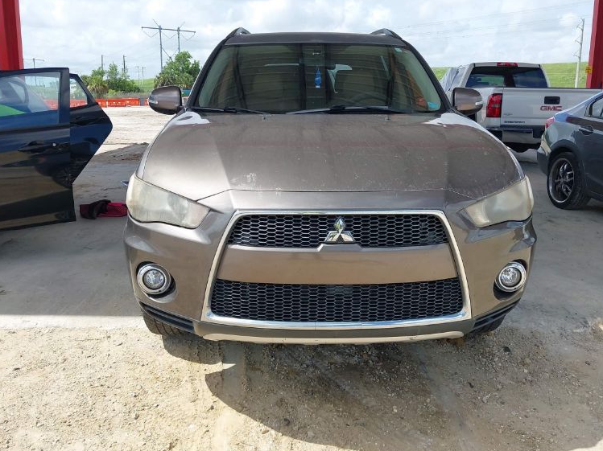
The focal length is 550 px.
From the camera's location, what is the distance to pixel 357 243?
2.23 m

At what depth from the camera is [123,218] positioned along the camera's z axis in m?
6.06

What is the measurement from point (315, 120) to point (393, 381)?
148cm

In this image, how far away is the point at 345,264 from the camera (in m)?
2.22

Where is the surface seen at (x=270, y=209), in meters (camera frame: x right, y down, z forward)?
(-0.12, -0.06, 2.20)

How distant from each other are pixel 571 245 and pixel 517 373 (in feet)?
8.64

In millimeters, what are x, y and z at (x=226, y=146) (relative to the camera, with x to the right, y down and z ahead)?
(-355, -375, 2633)

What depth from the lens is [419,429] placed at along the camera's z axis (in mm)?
2467

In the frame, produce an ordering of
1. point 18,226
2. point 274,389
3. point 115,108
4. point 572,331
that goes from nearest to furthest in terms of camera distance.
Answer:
point 274,389
point 572,331
point 18,226
point 115,108

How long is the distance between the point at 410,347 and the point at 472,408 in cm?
63

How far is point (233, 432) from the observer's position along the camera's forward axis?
2443mm

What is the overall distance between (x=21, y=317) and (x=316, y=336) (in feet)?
7.42

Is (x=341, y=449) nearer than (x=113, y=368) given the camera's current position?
Yes

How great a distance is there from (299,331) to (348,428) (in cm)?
54

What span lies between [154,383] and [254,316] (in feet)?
2.76

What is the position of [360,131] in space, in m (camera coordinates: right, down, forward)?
(0.31, -0.49, 2.87)

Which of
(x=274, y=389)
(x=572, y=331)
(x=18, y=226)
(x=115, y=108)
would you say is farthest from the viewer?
(x=115, y=108)

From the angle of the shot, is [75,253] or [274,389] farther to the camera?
[75,253]

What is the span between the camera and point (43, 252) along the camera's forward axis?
4928 millimetres

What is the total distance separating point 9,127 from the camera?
4515 mm

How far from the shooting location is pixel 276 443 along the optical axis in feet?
7.80

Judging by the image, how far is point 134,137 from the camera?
1561cm

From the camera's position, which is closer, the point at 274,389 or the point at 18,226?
the point at 274,389
